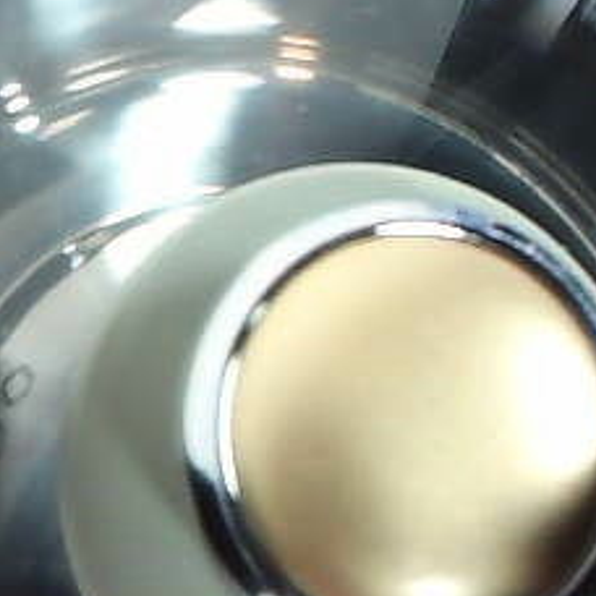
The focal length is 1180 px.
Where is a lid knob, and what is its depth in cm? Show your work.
Position in the image: (424, 435)
Edge pixels: (278, 291), (568, 581)
Span in pixels = √((568 − 278)² + (581 − 291)²) = 410 px
Physical span ≈ 3.8 cm
Depth = focal length × physical span / span in pixels = 1180 × 3.8 / 410 = 10.9 cm
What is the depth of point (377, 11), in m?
0.225
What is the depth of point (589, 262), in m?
0.248
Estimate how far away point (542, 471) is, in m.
0.113
